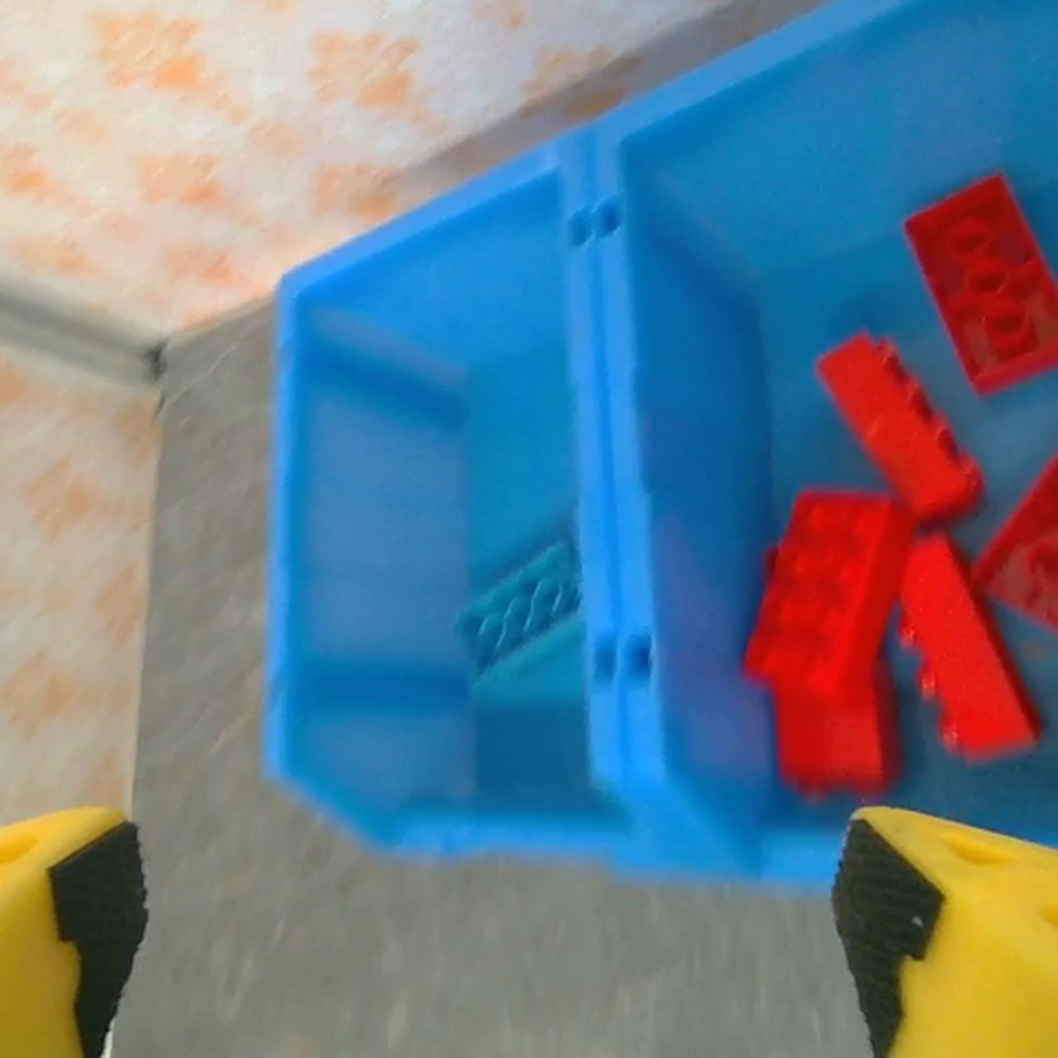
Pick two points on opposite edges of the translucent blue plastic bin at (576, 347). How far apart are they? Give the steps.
Real size ≈ 24.1 cm
Edge pixels: (725, 60), (725, 873)
Size in pixels = 873 − 60 = 813 px
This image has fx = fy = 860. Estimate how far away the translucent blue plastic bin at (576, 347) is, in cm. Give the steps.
Depth = focal length × real size / size in pixels = 860 × 24.1 / 813 = 25.5 cm
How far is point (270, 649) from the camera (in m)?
0.327
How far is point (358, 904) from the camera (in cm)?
42.8
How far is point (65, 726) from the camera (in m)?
0.615
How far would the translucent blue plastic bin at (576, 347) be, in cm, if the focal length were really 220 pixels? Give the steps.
Depth = focal length × real size / size in pixels = 220 × 24.1 / 813 = 6.5 cm
